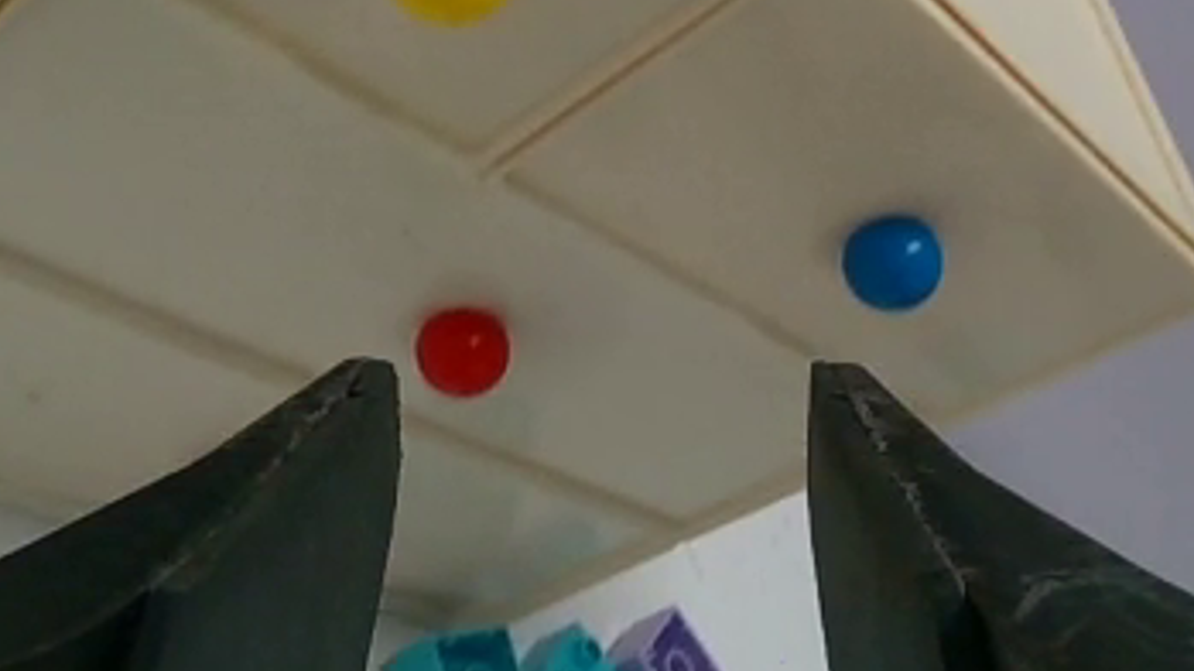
If the blue knob at pixel (891,261) were shoved to the left across the picture, would it head toward the edge or the middle?
the middle
Drawing a vertical divider line midway between the red knob at pixel (463,350) and the blue knob at pixel (891,261), which side of it is the blue knob at pixel (891,261) on, left or right?
right
